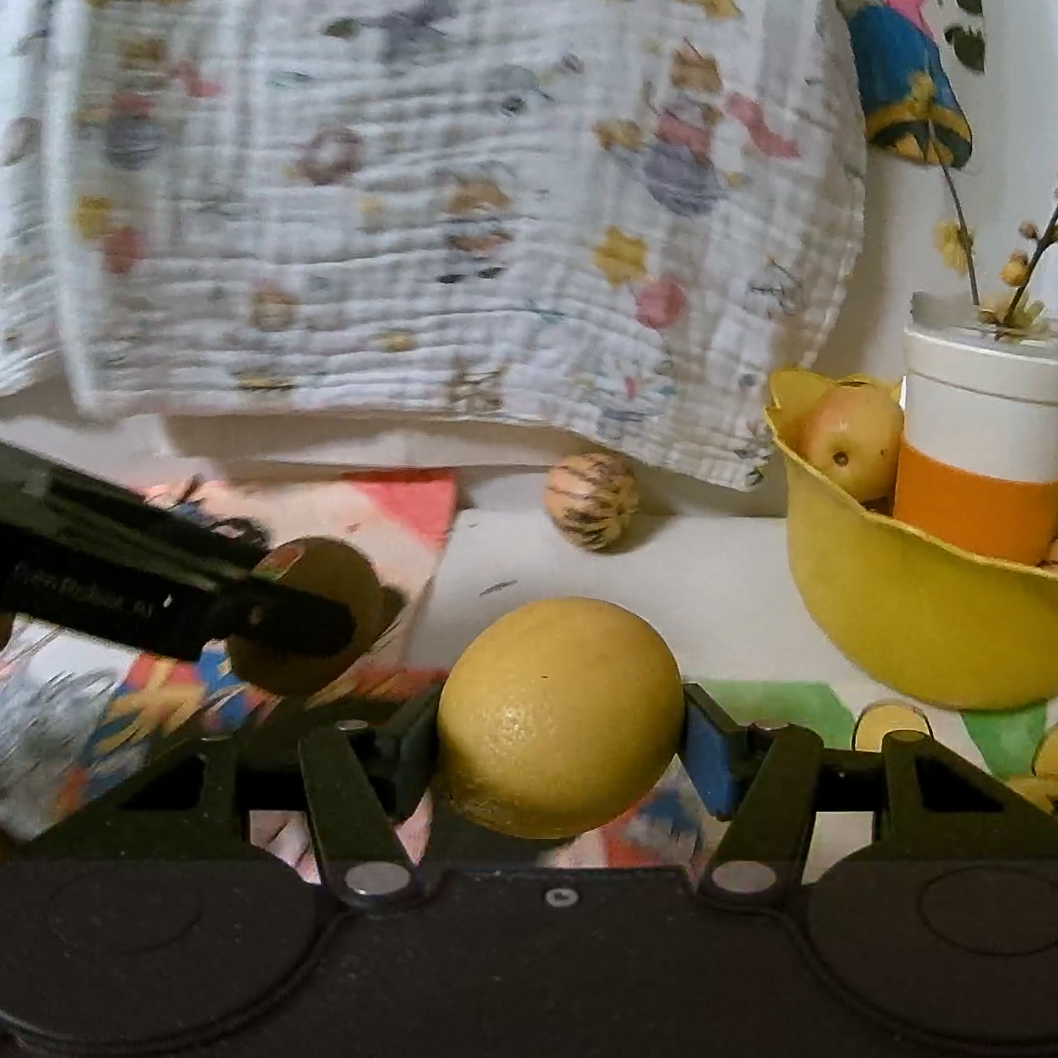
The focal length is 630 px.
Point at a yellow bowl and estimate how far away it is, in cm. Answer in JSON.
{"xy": [947, 626], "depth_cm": 19.5}
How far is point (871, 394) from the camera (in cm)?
26.4
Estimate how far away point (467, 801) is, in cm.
11.4
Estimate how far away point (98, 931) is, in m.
0.038
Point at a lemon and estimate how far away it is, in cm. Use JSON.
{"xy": [562, 712], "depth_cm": 11.1}
